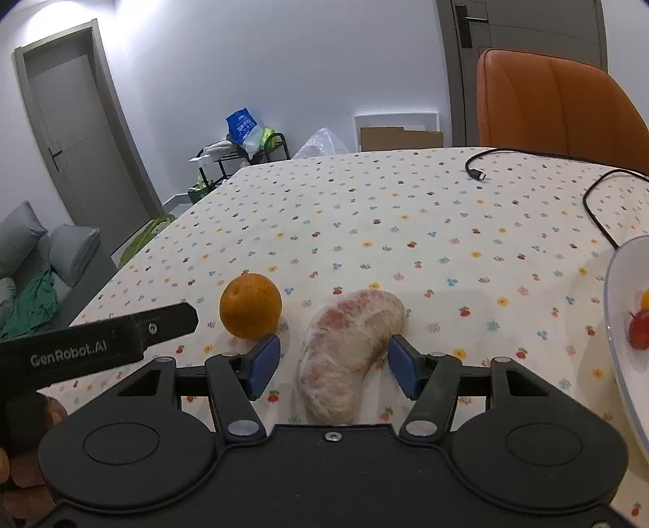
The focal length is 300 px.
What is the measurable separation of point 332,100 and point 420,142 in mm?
539

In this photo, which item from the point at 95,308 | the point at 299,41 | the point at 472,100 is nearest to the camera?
the point at 95,308

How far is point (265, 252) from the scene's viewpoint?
0.272m

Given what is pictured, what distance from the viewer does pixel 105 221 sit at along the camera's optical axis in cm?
200.5

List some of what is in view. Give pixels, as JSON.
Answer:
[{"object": "grey sofa", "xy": [37, 264]}]

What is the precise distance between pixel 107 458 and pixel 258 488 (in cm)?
3.0

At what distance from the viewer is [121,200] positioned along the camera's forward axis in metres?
2.111

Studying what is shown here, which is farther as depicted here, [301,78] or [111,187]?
[111,187]

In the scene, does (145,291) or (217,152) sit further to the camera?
(217,152)

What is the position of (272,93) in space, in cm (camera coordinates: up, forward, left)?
(104.5, 156.6, 36.7)

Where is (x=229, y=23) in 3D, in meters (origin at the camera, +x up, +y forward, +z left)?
(1.486, 1.309, 0.634)

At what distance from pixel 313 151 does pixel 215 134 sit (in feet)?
2.972

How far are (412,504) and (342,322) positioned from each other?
0.125 m

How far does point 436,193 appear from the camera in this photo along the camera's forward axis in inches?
11.46

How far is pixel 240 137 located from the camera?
159.9cm

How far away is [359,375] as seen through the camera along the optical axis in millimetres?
143

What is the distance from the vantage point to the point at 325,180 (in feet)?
1.223

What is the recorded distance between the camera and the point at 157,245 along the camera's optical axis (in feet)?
1.111
